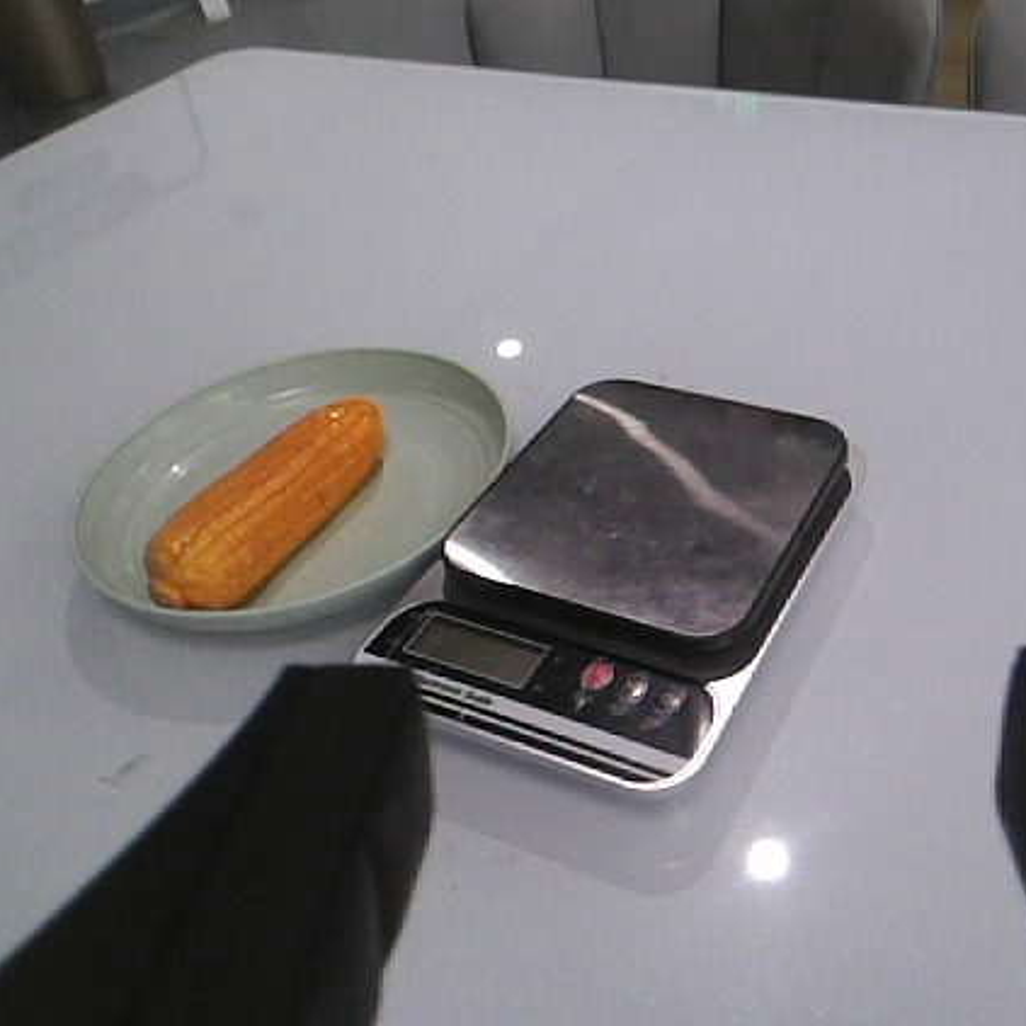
What's the actual width across the corn? (in centimetres) Just the number.
Answer:
4.4
Checking: how far is the corn seen at (x=243, y=527) from the scale seen at (x=588, y=627)? (in centimetres) Just the number.
Answer:
15.9
At what distance from the camera does the scale appear? (in centimetres) Just the number.
Answer:
45.0
The corn — how long is it? (in centimetres) Just the number.
Answer:
13.0
So which is further, the plate or the corn?
Answer:
plate
